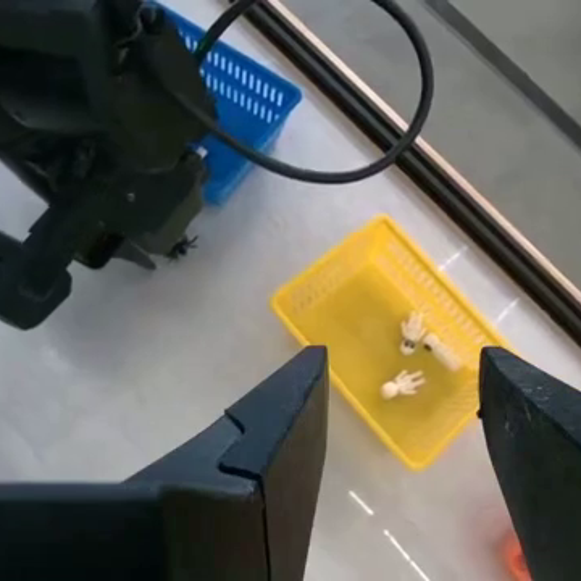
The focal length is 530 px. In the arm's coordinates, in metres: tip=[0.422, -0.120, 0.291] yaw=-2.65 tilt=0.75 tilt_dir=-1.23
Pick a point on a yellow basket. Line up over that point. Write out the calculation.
Yellow basket: at (394, 363)
Going straight down, the gripper lands at: (324, 464)
Offset right in the picture ≈ 0.052 m
Offset up in the picture ≈ 0.076 m
Picture right, in the arm's axes = (cos(yaw), sin(yaw)) = (cos(-2.65), sin(-2.65)) = (-0.882, -0.472)
Picture up, in the arm's axes = (-sin(yaw), cos(yaw)) = (0.472, -0.882)
Move = offset right × picture right + offset up × picture up = 0.052 × (-0.882, -0.472) + 0.076 × (0.472, -0.882) = (-0.010, -0.092) m
Goal = tip + move = (0.422, -0.120) + (-0.010, -0.092) = (0.412, -0.212) m
Distance to move = √((-0.010)² + (-0.092)²) = 0.093 m
Lined up already (within 0.02 m)? 0.093 ≥ 0.02, so no
